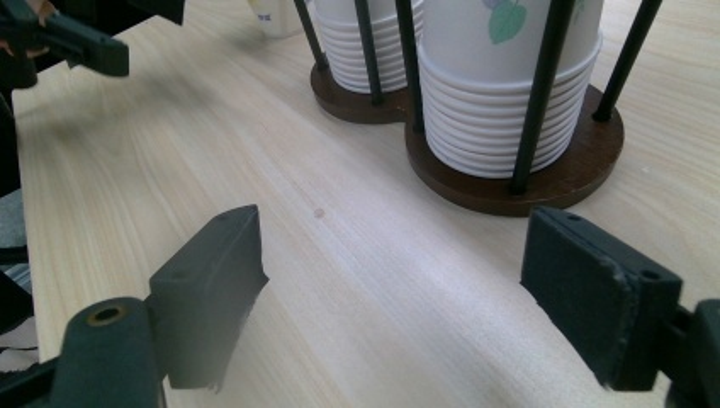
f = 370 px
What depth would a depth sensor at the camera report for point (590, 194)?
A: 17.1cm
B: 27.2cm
A
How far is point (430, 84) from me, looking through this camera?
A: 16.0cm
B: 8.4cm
A
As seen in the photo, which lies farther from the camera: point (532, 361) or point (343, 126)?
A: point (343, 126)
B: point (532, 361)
A
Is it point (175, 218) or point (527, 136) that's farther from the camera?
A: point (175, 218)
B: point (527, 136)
A
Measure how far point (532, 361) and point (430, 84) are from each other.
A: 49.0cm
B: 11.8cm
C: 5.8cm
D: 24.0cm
B
